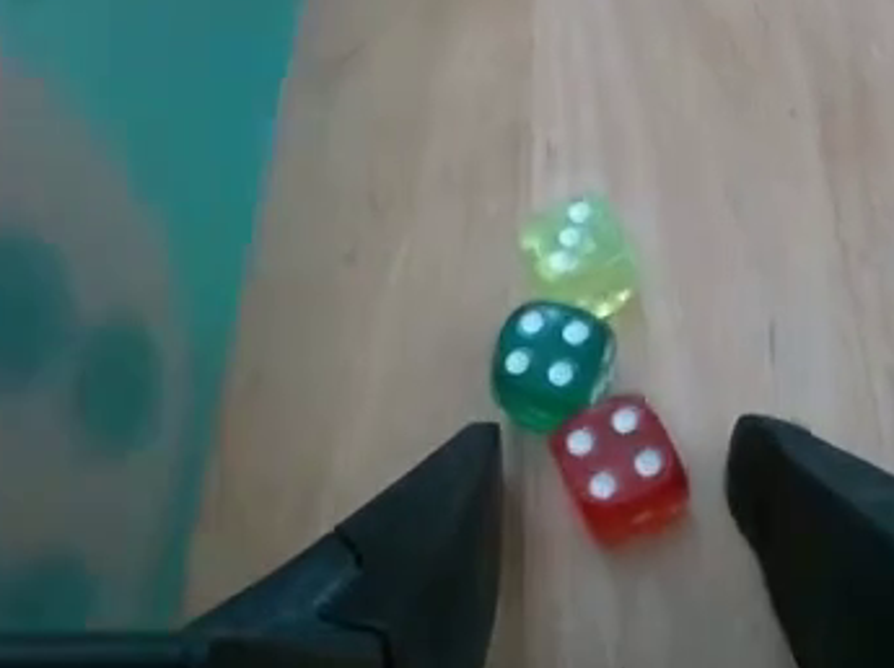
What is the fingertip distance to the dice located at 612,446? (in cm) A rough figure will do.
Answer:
1 centimetre
